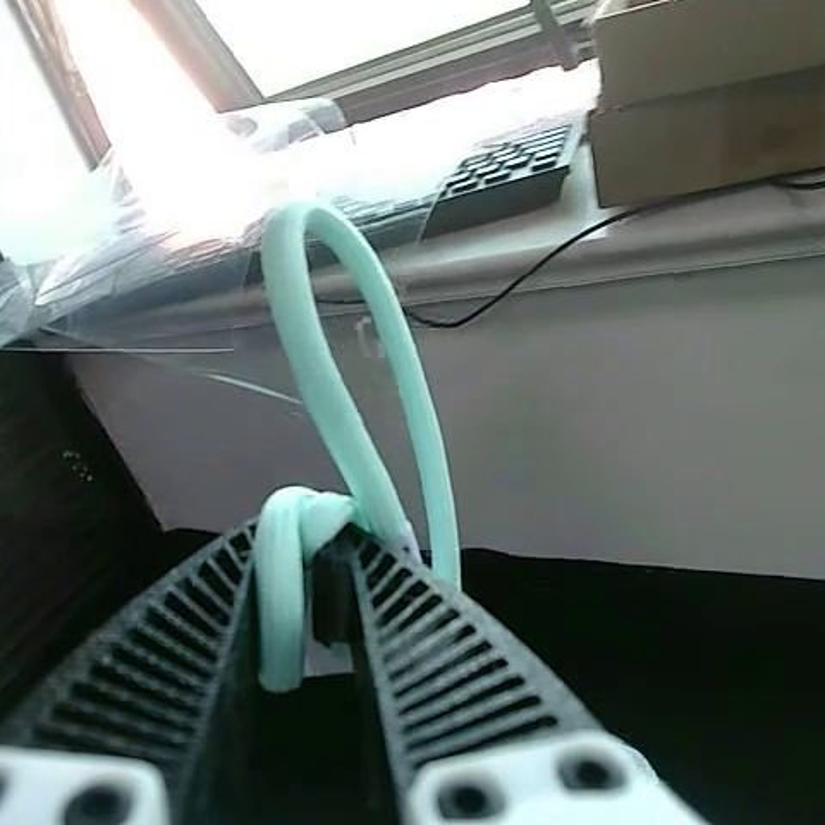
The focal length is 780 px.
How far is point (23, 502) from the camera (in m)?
0.779
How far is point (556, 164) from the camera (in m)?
0.469
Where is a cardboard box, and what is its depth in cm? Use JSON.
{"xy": [815, 119], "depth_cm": 35.9}
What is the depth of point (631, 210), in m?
0.415
